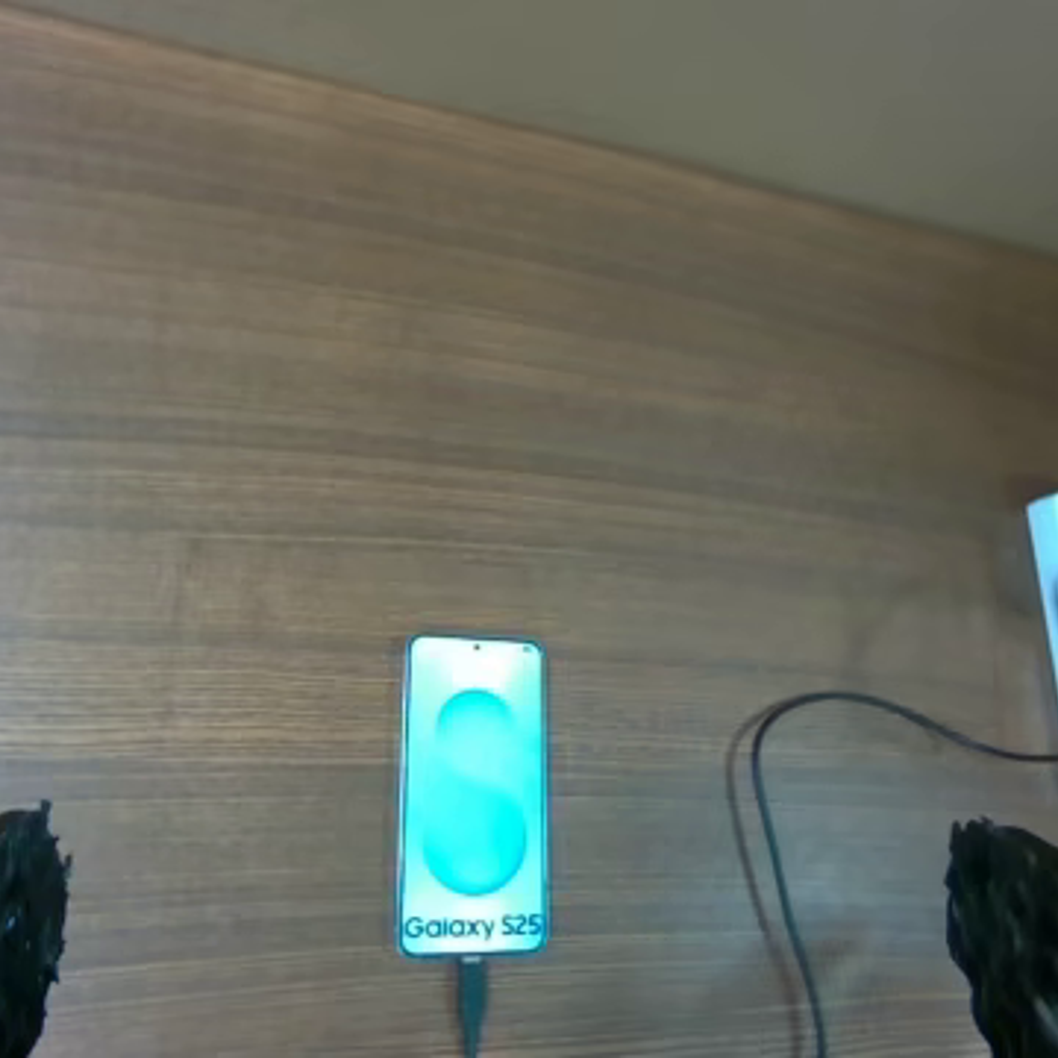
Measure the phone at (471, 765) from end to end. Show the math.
Actual size: about 14.4 cm
Endpoints: (471, 639), (471, 953)
Size in the image = 953 - 639 = 314 px
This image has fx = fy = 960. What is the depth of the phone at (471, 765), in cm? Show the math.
Depth = focal length * actual size / size in the image = 960 * 14.4 / 314 = 44.0 cm
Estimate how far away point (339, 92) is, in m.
0.556
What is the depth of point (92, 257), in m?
0.475
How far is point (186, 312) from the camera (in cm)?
48.3
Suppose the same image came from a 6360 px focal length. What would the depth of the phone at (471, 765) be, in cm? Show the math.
Depth = focal length * actual size / size in the image = 6360 * 14.4 / 314 = 291.7 cm
